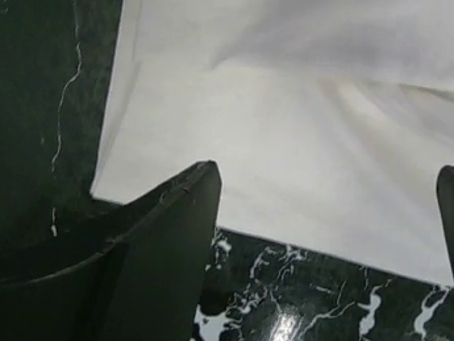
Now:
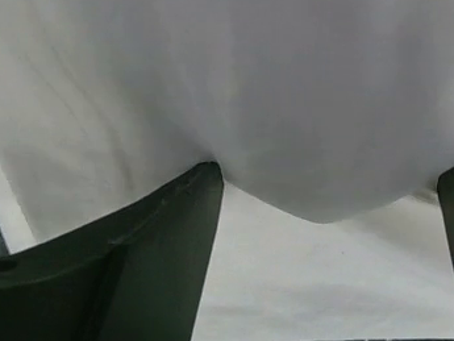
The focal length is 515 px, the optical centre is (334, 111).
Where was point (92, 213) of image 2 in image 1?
[293, 98]
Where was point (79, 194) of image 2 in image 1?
[290, 82]
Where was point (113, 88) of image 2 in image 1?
[329, 14]
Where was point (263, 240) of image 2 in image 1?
[386, 141]
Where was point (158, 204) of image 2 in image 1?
on the gripper
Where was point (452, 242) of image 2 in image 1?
on the gripper
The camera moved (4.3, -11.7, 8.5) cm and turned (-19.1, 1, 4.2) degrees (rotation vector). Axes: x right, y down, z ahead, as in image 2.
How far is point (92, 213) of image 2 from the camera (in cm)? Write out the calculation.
Same point in image 1: (293, 98)
Lens distortion: small
Corrected for the turn = (293, 98) rotated by (19.1, -1, -4.2) degrees = (273, -78)
Parallax in y = -78 - 213 = -291 px
Pixels from centre = -78 - 111 = -189 px
Depth = (focal length * move down - pixels from centre * move ahead) / parallax = (515 * (-11.7) - (-189) * 8.5) / (-291) = (-6025.5 - (-1606.5)) / (-291) = -4419 / (-291) = 15.2 cm
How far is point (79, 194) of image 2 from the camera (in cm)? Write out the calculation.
Same point in image 1: (290, 82)
Lens distortion: small
Corrected for the turn = (290, 82) rotated by (19.1, -1, -4.2) degrees = (268, -96)
Parallax in y = -96 - 194 = -290 px
Pixels from centre = -96 - 111 = -207 px
Depth = (focal length * move down - pixels from centre * move ahead) / parallax = (515 * (-11.7) - (-207) * 8.5) / (-290) = (-6025.5 - (-1759.5)) / (-290) = -4266 / (-290) = 14.7 cm
